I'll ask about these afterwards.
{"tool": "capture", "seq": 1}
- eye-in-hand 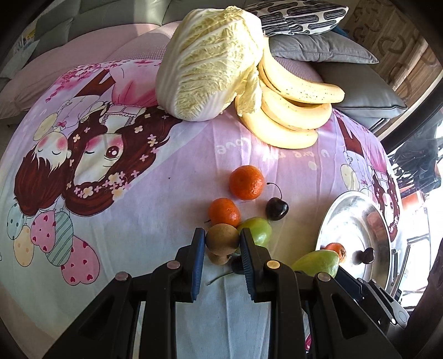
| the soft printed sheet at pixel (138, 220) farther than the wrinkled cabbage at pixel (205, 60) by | 4.6 centimeters |
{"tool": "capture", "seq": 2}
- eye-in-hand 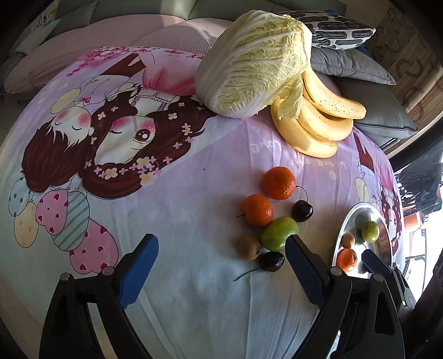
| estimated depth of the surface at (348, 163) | 27.9 centimeters |
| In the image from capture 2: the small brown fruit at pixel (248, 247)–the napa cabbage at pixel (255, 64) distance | 18.3 centimeters |
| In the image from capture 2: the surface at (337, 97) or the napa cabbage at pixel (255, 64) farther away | the surface at (337, 97) |
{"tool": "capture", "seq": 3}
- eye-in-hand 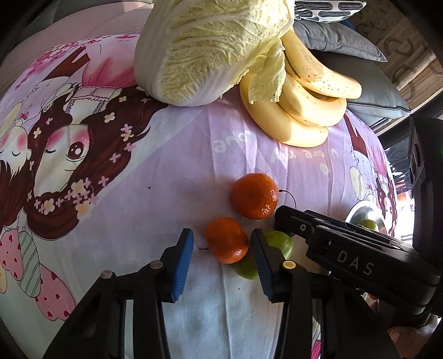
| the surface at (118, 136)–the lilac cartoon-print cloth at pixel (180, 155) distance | 6.6 centimeters |
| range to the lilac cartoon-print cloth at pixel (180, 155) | 14.9 centimeters |
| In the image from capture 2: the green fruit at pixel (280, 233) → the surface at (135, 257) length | 13.0 centimeters |
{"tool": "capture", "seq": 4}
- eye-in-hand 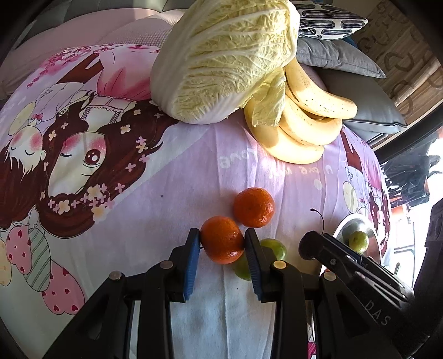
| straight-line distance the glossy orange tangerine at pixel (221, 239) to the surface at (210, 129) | 13.7 centimeters |
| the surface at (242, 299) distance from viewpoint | 14.7 centimeters |
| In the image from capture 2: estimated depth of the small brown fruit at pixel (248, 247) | 15.9 centimeters |
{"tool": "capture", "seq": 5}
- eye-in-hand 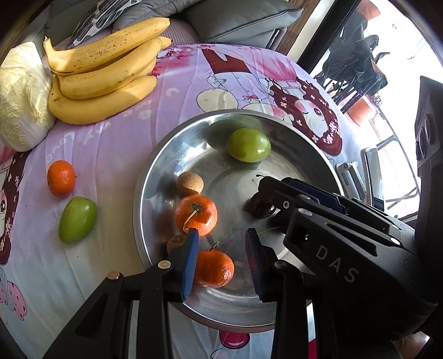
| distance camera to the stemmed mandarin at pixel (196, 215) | 13.4 centimeters |
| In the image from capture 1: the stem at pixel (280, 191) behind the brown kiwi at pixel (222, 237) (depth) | 9.0 centimeters |
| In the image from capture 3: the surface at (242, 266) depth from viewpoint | 12.4 centimeters |
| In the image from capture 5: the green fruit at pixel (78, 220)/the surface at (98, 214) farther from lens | the surface at (98, 214) |
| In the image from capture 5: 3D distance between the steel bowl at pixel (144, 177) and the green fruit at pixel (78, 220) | 7.9 centimeters |
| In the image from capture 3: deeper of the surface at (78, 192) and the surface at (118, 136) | the surface at (118, 136) |
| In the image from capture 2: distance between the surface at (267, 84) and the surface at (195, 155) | 11.7 centimeters |
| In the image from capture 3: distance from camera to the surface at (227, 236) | 11.5 centimeters |
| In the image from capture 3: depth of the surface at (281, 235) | 13.4 centimeters |
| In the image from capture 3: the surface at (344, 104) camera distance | 17.9 centimeters |
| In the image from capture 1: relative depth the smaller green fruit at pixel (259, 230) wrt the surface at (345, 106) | -18.7 centimeters |
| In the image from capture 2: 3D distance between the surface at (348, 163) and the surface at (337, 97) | 15.8 centimeters |
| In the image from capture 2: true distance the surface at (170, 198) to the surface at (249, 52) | 17.3 centimeters |
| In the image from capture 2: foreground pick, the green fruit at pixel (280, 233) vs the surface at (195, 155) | the green fruit at pixel (280, 233) |
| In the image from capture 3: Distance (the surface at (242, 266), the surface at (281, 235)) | 4.2 centimeters |
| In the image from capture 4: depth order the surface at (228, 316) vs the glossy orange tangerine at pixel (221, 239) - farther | the surface at (228, 316) |
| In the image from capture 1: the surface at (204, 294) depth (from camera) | 15.5 centimeters |
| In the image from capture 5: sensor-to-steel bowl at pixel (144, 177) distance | 13.4 centimeters |
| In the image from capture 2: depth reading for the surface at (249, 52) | 12.3 centimeters |
